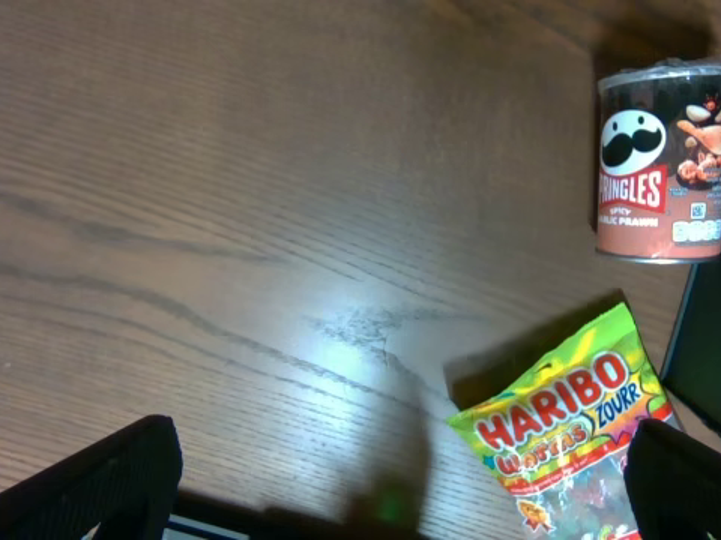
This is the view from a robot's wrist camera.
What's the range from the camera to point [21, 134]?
around 354 millimeters

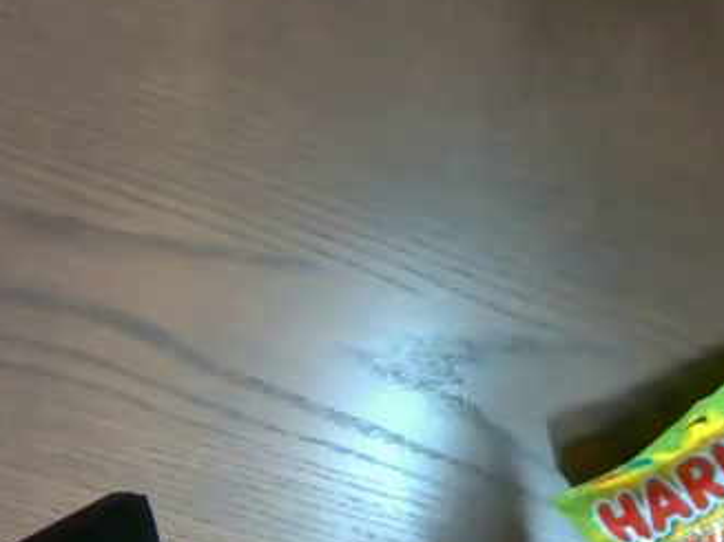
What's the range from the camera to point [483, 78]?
around 316 millimeters

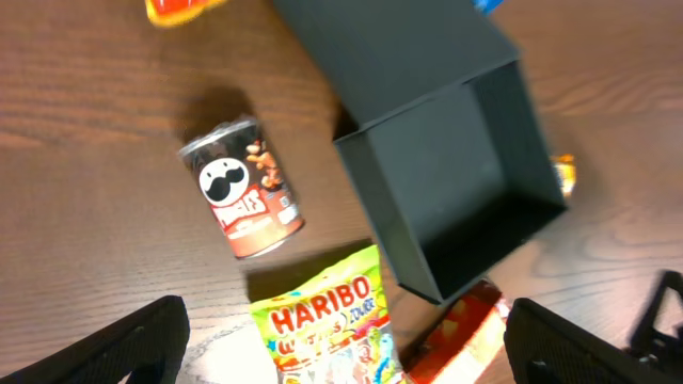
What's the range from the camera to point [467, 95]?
around 426 millimeters

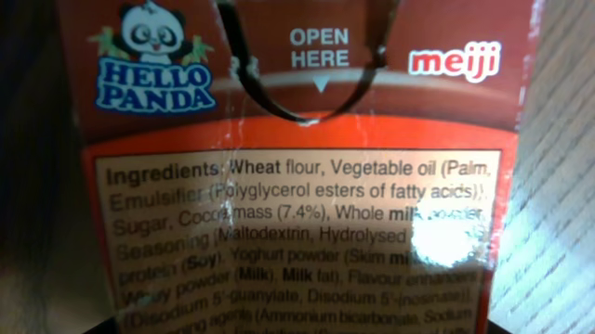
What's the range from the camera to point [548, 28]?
around 80 millimeters

